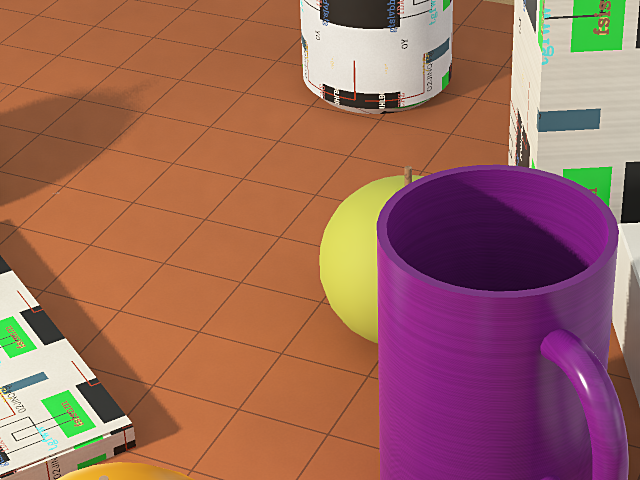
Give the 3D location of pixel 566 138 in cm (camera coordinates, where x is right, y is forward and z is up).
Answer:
(8.8, 58.1, 3.6)

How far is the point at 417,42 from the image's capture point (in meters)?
0.718

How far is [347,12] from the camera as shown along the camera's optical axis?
70.8cm

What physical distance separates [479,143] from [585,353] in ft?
0.906

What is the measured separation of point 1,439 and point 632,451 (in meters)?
0.212

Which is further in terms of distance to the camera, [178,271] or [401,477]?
[178,271]

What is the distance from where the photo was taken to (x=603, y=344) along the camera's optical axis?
48.3 centimetres

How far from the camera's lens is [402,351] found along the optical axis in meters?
0.480

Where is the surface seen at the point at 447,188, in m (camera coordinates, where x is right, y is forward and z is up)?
(0.040, 0.509, 0.016)

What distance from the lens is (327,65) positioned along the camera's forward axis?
0.729 m

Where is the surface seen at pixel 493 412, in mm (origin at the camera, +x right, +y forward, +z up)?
(51, 474, -50)

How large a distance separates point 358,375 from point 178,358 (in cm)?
6.7

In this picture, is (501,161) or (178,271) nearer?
(178,271)

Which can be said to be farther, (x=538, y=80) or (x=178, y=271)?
(x=178, y=271)

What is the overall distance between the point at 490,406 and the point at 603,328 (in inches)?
1.62

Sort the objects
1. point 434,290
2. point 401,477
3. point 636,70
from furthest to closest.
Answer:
1. point 636,70
2. point 401,477
3. point 434,290

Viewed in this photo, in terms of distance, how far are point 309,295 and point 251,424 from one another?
0.078 metres

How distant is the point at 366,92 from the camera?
2.386 feet

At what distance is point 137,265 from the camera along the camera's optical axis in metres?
0.644

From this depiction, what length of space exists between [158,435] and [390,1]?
0.786ft

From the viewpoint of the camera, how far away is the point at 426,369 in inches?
18.70

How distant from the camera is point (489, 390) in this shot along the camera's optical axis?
0.470 meters

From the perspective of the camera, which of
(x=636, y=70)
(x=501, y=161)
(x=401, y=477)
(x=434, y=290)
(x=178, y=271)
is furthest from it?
(x=501, y=161)
